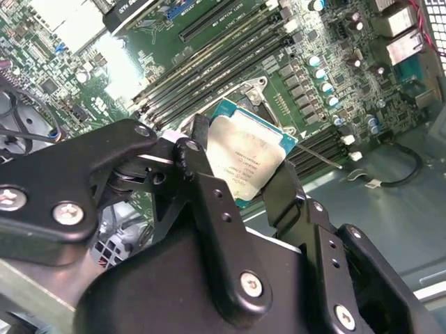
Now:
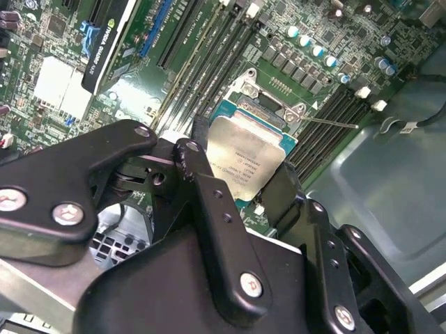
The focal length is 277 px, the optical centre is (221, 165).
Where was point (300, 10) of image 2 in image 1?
[326, 46]
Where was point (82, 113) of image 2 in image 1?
[78, 47]
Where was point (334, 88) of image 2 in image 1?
[325, 125]
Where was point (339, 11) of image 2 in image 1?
[358, 62]
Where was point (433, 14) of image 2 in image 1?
[426, 99]
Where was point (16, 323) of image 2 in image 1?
out of view
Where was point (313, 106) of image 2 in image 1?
[301, 133]
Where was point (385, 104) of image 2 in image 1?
[360, 156]
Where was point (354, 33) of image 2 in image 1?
[360, 86]
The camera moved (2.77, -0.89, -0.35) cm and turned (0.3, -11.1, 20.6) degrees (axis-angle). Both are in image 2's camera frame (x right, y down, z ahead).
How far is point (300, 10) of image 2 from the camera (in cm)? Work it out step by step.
Match in image 1: (326, 46)
Lens distortion: small
Corrected for the turn = (326, 46) rotated by (-0.3, 11.1, -20.6) degrees = (337, -4)
Parallax in x = 337 - 300 = 37 px
Pixels from centre = 337 - 221 = 116 px
Depth = (focal length * move right - pixels from centre * move ahead) / parallax = (277 * 2.77 - 116 * (-0.35)) / 37 = (767.29 - (-40.6)) / 37 = 807.89 / 37 = 21.8 cm
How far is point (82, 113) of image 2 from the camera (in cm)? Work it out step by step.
Match in image 1: (78, 47)
Lens distortion: small
Corrected for the turn = (78, 47) rotated by (-0.3, 11.1, -20.6) degrees = (111, 102)
Parallax in x = 111 - 82 = 29 px
Pixels from centre = 111 - 221 = -110 px
Depth = (focal length * move right - pixels from centre * move ahead) / parallax = (277 * 2.77 - (-110) * (-0.35)) / 29 = (767.29 - 38.5) / 29 = 728.79 / 29 = 25.1 cm
